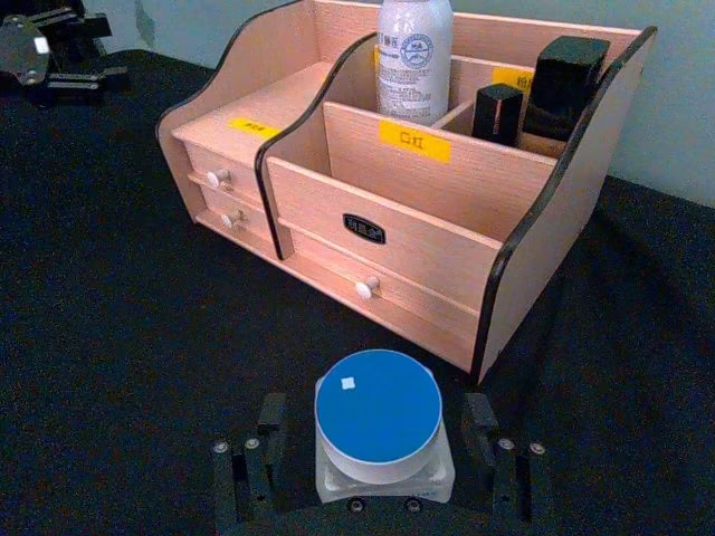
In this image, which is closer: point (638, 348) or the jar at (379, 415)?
the jar at (379, 415)
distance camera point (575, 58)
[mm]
208 mm
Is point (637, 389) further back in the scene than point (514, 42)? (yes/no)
no
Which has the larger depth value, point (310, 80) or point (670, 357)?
point (310, 80)
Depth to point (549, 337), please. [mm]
268 mm
